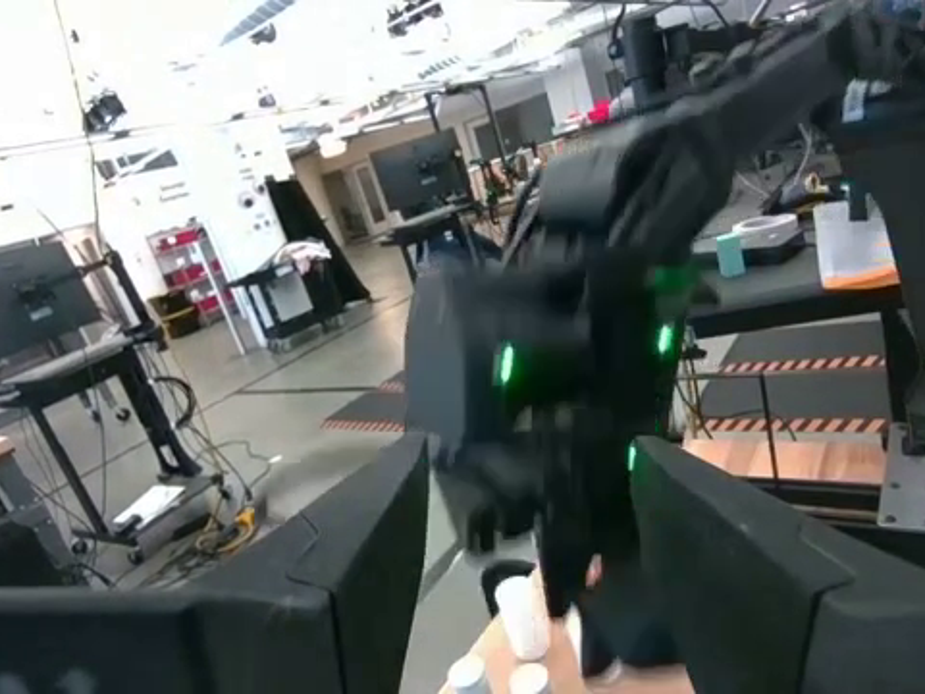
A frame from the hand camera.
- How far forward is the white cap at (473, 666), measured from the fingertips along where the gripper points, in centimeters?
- 23.9 cm
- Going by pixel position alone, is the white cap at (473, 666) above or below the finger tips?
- below
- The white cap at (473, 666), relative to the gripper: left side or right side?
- left
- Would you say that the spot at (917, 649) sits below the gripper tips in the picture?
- yes
